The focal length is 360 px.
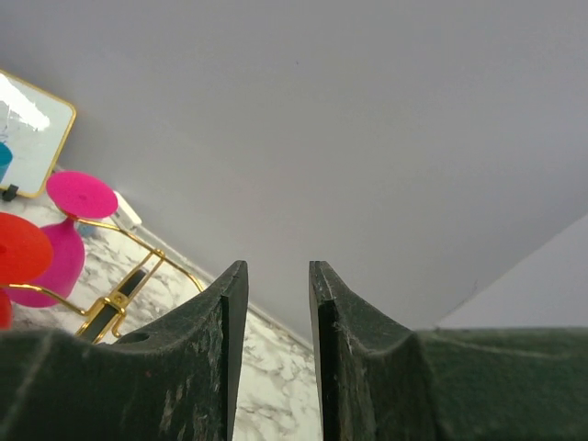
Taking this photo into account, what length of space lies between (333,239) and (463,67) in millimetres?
415

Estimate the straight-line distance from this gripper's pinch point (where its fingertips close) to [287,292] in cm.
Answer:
74.9

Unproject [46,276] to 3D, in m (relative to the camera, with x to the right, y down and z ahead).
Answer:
(-0.298, 0.064, 0.428)

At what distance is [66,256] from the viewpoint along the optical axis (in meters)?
0.431

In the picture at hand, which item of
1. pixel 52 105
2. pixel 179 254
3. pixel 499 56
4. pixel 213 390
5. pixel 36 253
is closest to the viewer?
pixel 213 390

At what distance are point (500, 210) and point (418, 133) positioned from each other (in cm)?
24.4

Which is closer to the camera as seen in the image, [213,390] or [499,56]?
[213,390]

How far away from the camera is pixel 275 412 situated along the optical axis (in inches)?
27.80

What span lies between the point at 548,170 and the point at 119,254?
0.867 metres

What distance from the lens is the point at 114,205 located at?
425 millimetres

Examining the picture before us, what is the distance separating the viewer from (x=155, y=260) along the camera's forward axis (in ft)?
2.552

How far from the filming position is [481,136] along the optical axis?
2.237 feet

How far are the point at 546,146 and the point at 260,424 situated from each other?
748mm

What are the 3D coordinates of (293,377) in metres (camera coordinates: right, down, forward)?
(-0.005, 0.347, 0.808)

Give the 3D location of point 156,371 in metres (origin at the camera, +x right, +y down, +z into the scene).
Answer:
(-0.018, 0.019, 0.046)

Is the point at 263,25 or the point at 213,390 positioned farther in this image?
the point at 263,25

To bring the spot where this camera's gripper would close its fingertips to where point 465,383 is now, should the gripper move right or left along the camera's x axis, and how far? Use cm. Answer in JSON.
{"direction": "right", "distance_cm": 2.2}

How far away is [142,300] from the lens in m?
0.686

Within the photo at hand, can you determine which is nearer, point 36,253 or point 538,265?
point 36,253

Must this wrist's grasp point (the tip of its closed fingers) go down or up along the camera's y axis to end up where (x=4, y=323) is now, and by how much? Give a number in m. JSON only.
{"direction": "down", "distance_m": 0.079}

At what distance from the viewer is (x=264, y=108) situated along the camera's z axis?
696mm

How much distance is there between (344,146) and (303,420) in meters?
0.564

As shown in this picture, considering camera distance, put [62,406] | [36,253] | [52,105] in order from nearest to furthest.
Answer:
1. [62,406]
2. [36,253]
3. [52,105]

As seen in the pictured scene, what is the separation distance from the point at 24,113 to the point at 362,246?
719mm

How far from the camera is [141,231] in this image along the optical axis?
32.25 inches

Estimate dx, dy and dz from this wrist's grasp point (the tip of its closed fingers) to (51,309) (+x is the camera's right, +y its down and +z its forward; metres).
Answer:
(-0.376, 0.118, 0.412)

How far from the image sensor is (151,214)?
822 mm
